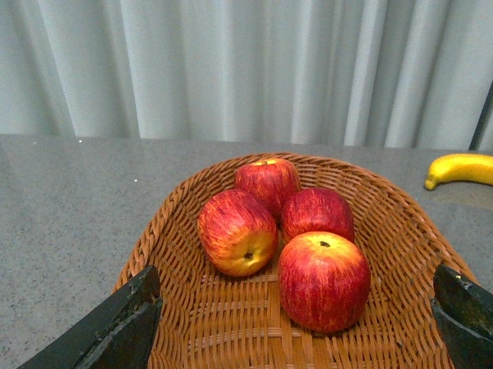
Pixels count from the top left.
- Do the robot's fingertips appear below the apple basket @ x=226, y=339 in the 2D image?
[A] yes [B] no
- [B] no
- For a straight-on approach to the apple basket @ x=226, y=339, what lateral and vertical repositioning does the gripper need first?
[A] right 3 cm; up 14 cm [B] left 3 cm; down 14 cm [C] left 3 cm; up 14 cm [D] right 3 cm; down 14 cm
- [B] left 3 cm; down 14 cm
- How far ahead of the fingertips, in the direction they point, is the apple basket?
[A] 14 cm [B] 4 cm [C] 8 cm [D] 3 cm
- [C] 8 cm
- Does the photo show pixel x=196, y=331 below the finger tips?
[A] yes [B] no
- [A] yes
